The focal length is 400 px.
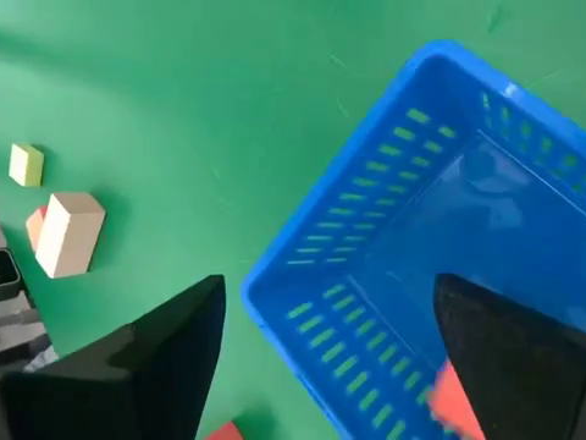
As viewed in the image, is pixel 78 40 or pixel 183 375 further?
pixel 78 40

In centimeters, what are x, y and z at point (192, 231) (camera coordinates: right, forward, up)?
(-6.4, 25.1, -0.7)

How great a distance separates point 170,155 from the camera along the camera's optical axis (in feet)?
0.847

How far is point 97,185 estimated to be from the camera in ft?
1.012

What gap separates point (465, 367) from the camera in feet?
0.296

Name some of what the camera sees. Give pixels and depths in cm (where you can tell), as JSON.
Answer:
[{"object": "red block", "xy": [459, 400]}, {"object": "blue bin", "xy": [386, 262], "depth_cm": 18.0}]

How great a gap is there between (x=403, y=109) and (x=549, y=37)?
0.067m

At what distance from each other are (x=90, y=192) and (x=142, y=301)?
99 mm

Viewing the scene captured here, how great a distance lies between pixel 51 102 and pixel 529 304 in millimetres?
373

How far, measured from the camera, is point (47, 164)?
1.145 ft

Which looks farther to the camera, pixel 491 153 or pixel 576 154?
pixel 491 153

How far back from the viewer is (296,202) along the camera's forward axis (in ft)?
0.673

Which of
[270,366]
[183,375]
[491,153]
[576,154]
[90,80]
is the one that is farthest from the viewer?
[90,80]

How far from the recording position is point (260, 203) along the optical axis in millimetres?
218

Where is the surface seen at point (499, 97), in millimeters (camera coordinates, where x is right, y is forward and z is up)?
(54, 103, 32)

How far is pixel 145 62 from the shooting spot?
264 mm

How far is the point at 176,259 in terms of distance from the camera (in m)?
0.261

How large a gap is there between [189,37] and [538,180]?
0.203 meters
